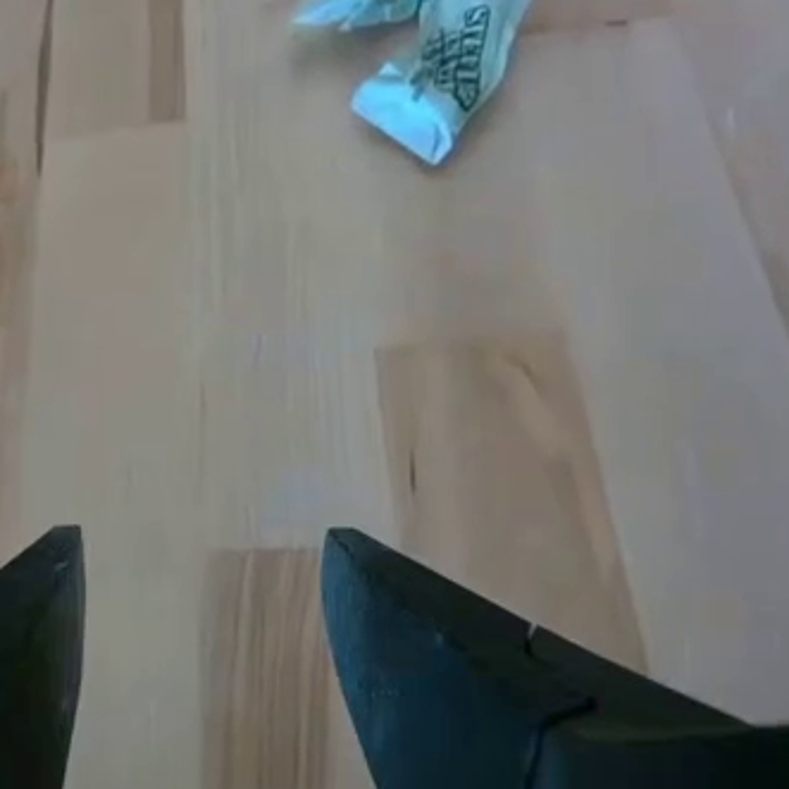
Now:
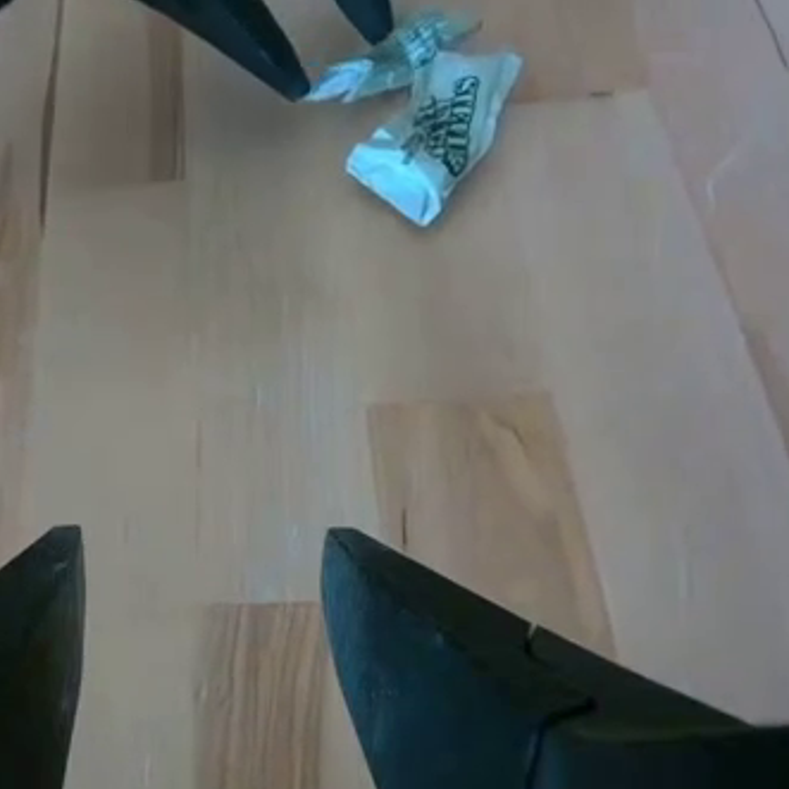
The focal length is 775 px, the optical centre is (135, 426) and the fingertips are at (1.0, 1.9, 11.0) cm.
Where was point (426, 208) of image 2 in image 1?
[437, 146]
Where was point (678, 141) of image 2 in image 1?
[699, 72]
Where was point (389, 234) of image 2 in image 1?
[399, 173]
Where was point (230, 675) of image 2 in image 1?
[236, 623]
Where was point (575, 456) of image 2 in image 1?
[589, 396]
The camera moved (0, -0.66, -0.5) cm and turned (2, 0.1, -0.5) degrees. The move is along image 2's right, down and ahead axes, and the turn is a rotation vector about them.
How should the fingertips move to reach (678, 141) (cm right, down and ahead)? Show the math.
In image 1: (699, 72)
Lens distortion: small
Without the rotation = (699, 72) rotated by (-2, -0.1, 0.5) degrees = (691, 109)
Shift in y = 109 − 141 = -32 px
Pixels from centre = 109 − 426 = -317 px
Depth = (focal length × move down − pixels from centre × move ahead) ÷ shift = (775 × (-0.66) − (-317) × (-0.5)) ÷ (-32) = (-511.5 − 158.5) ÷ (-32) = -670 ÷ (-32) = 20.9 cm
Right of the camera ≈ 14.9 cm
Down from the camera ≈ -7.8 cm
Offset = (right, down, depth) − fingertips = (14.9, -7.8, 20.9) − (1.0, 1.9, 11.0) = (13.9, -9.7, 9.9) cm
Between the fingers? no
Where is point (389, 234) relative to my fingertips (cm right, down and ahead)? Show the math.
In image 1: (399, 173)
Lens distortion: small
Without the rotation = (399, 173) rotated by (-2, -0.1, 0.5) degrees = (397, 205)
Shift in y = 205 − 234 = -29 px
Pixels from centre = 205 − 426 = -221 px
Depth = (focal length × move down − pixels from centre × move ahead) ÷ shift = (775 × (-0.66) − (-221) × (-0.5)) ÷ (-29) = (-511.5 − 110.5) ÷ (-29) = -622 ÷ (-29) = 21.4 cm
Right of the camera = (x − centre x) × depth ÷ focal length = (389 − 135) × 21.4 ÷ 775 = 7.0 cm
Down from the camera = (y − centre y) × depth ÷ focal length = (234 − 426) × 21.4 ÷ 775 = -5.3 cm
Offset = (right, down, depth) − fingertips = (7.0, -5.3, 21.4) − (1.0, 1.9, 11.0) = (6.0, -7.2, 10.4) cm
Between the fingers? no
